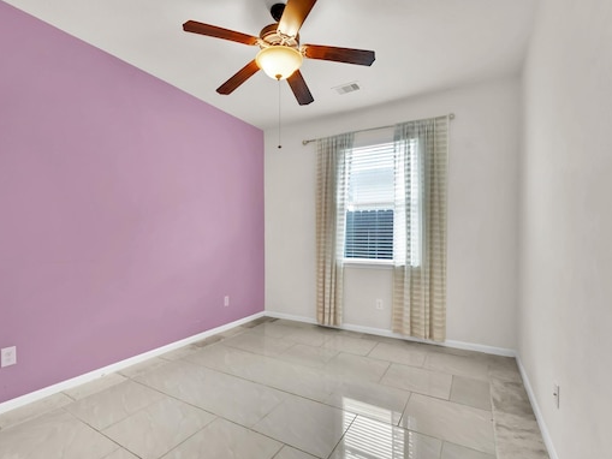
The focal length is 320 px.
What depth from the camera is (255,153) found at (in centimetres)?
442

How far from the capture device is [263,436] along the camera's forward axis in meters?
1.85

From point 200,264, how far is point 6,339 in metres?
1.77

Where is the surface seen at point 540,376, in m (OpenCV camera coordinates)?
(1.44, 0.92, 2.11)

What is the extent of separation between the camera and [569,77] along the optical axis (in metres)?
1.53

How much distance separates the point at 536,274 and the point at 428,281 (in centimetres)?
128

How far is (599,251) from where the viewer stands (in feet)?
3.90

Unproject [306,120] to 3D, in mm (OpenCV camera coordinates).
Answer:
(-22, -1449, 4231)

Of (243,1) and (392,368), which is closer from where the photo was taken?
(243,1)

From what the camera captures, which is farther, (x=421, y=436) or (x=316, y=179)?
(x=316, y=179)

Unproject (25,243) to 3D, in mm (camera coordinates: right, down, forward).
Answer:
(-1939, 96, 2048)

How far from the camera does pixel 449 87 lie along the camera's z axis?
3.38 meters

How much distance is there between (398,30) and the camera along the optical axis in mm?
2419

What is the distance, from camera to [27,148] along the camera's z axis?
2050 millimetres

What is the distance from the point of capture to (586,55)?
4.27 ft

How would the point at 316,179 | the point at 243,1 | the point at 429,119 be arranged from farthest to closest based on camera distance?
the point at 316,179
the point at 429,119
the point at 243,1

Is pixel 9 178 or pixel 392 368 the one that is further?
pixel 392 368

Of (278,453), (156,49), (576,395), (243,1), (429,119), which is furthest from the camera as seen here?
(429,119)

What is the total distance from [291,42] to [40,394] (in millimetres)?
2969

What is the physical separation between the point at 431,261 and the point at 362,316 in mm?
1054

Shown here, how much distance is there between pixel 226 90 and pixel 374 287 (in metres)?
2.67

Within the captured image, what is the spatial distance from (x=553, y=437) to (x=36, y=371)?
3192 millimetres

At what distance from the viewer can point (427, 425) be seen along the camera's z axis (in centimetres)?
204
